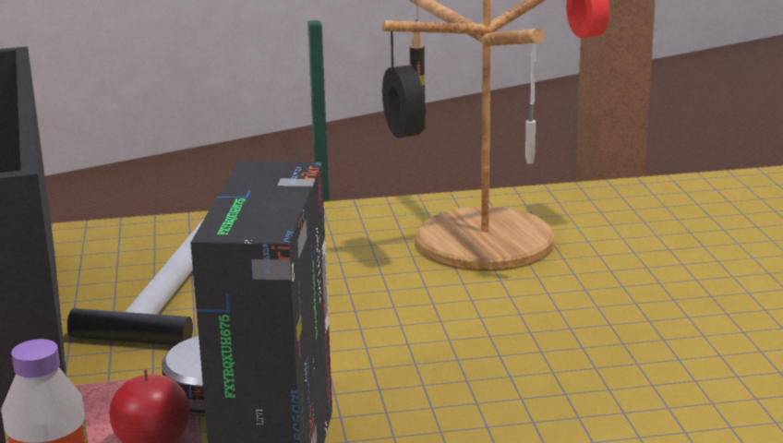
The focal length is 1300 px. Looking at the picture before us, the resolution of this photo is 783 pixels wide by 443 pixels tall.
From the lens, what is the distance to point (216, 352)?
2.847 feet

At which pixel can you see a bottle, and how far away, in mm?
(42, 399), 865 mm

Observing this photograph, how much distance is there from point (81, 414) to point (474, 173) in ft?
9.741

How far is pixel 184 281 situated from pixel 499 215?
0.346 m

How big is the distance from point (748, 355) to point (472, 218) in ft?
1.200

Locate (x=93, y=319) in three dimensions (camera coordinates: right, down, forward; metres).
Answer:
(-0.267, 0.088, 1.167)

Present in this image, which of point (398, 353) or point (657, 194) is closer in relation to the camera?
point (398, 353)

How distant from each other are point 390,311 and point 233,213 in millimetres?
368

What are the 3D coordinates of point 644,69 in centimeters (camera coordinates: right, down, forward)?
(65.8, -39.5, 337.4)

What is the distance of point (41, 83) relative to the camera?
3.769 meters

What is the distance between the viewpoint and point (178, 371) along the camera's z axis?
105.0 cm

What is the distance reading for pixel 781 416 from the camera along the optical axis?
1.034 metres

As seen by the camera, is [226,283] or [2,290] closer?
[226,283]

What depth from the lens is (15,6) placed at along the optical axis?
3.660 m

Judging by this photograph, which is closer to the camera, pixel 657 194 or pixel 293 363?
pixel 293 363

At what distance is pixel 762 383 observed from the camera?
42.65 inches

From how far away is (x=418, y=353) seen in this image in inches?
44.99

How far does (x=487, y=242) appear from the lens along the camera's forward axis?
1.331 meters
